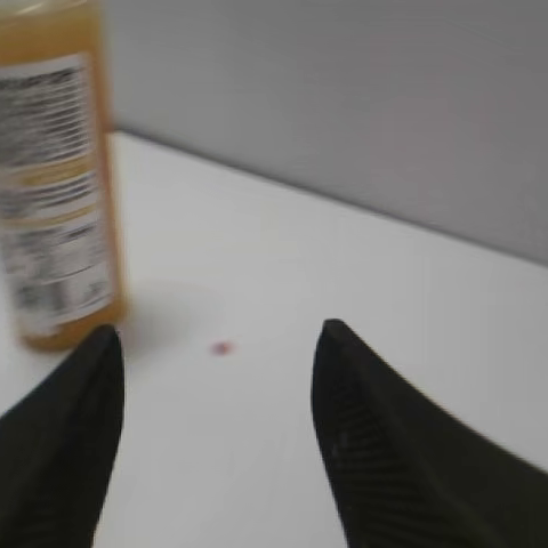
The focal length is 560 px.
<question>Please check if the fingers are aligned to the bottle at (30, 57) within 5 centimeters.
A) Yes
B) No</question>
<answer>B</answer>
<question>How far must I push the gripper forward so the fingertips line up with the bottle at (30, 57)?
A) 9 centimeters
B) 20 centimeters</question>
<answer>A</answer>
